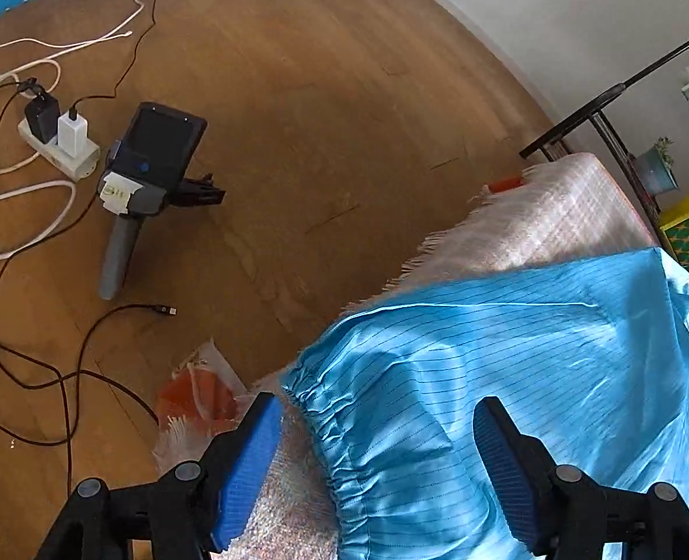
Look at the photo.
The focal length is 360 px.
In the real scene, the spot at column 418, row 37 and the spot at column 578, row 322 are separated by 113.2 centimetres, point to point.
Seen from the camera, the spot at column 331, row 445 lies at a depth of 12.7 centimetres.
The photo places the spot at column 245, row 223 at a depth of 48.0 centimetres.
